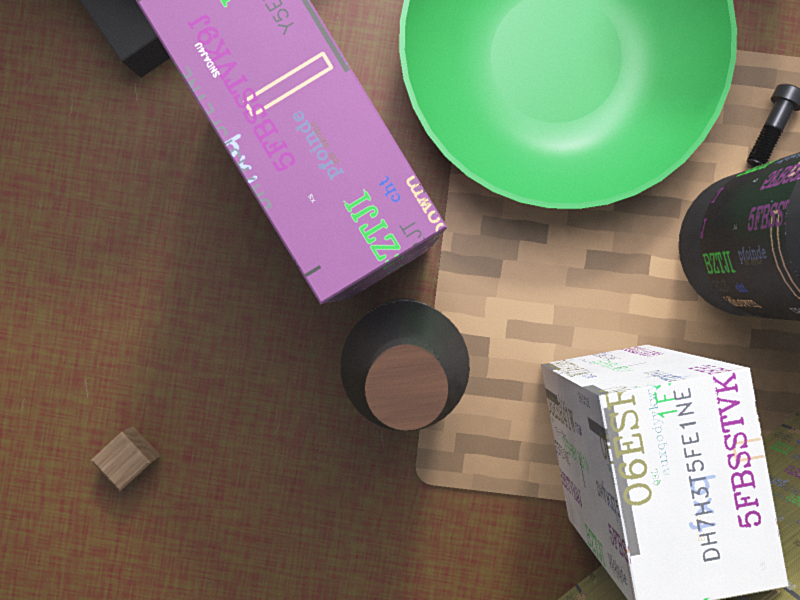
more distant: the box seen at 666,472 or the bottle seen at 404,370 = box
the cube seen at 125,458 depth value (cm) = 53.9
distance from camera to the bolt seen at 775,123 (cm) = 54.4
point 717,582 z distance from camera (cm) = 39.7
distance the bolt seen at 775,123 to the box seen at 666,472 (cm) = 25.6
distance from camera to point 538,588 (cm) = 56.6
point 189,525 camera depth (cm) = 56.5
